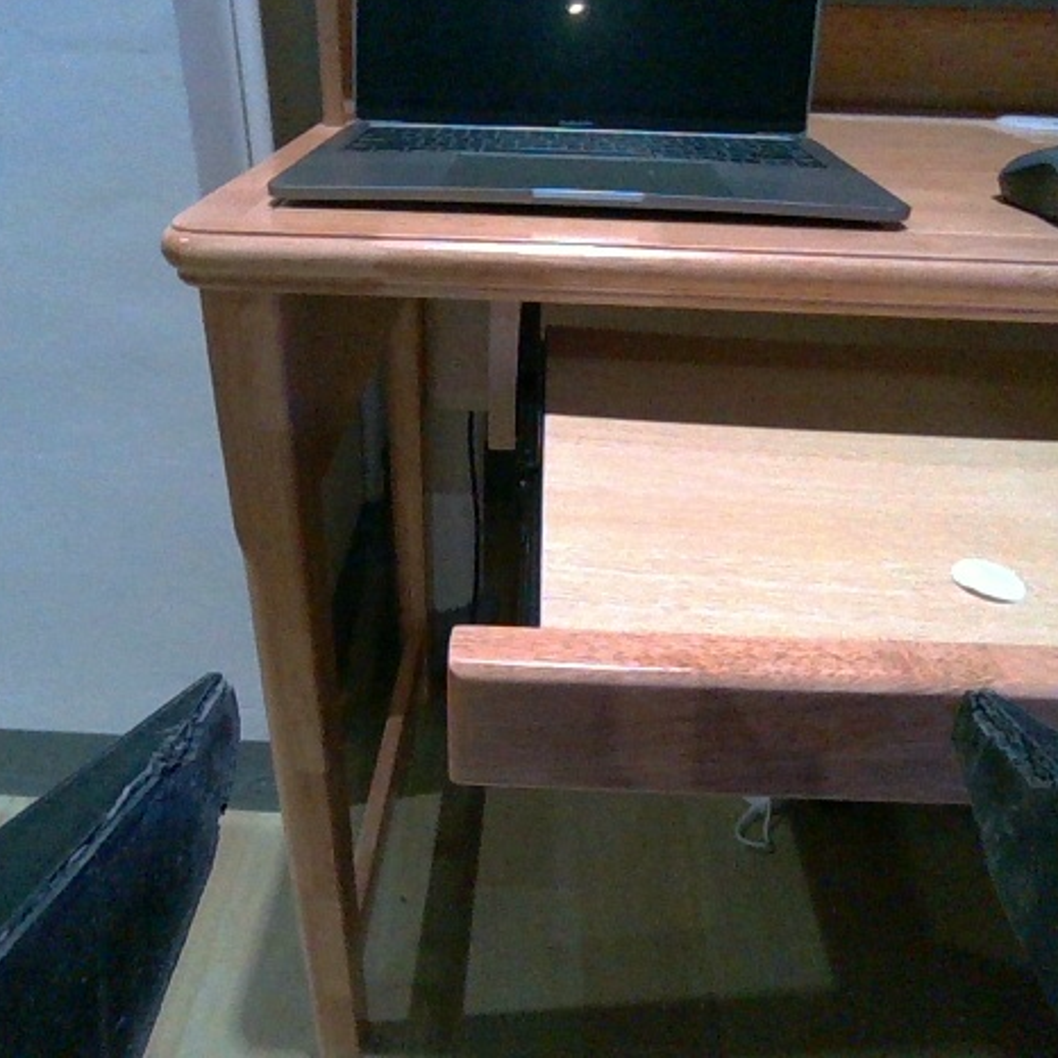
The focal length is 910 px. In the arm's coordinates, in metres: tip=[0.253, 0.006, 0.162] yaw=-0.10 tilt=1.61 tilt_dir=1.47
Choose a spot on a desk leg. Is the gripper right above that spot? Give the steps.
Desk leg: at (278, 648)
Where the gripper would land: below the image
Gap right in the image ≈ -0.134 m
Gap up in the image ≈ 0.339 m
Image right, in the arm's axes = (cos(yaw), sin(yaw)) = (cos(-0.10), sin(-0.10)) = (0.995, -0.100)
Image up, in the arm's axes = (-sin(yaw), cos(yaw)) = (0.100, 0.995)
Move = gap right × image right + gap up × image up = -0.134 × (0.995, -0.100) + 0.339 × (0.100, 0.995) = (-0.099, 0.351) m
Goal = tip + move = (0.253, 0.006) + (-0.099, 0.351) = (0.154, 0.357) m
Distance to move = √((-0.099)² + 0.351²) = 0.365 m
Lined up (within 0.02 m)? 0.365 ≥ 0.02, so no
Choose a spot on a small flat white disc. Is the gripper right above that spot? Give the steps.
Small flat white disc: at (986, 577)
Where the gripper would land: below the image
Gap right in the image ≈ 0.160 m
Gap up in the image ≈ 0.191 m
Image right, in the arm's axes = (cos(yaw), sin(yaw)) = (cos(-0.10), sin(-0.10)) = (0.995, -0.100)
Image up, in the arm's axes = (-sin(yaw), cos(yaw)) = (0.100, 0.995)
Move = gap right × image right + gap up × image up = 0.160 × (0.995, -0.100) + 0.191 × (0.100, 0.995) = (0.178, 0.174) m
Goal = tip + move = (0.253, 0.006) + (0.178, 0.174) = (0.431, 0.180) m
Distance to move = √(0.178² + 0.174²) = 0.249 m
Lined up (within 0.02 m)? 0.249 ≥ 0.02, so no
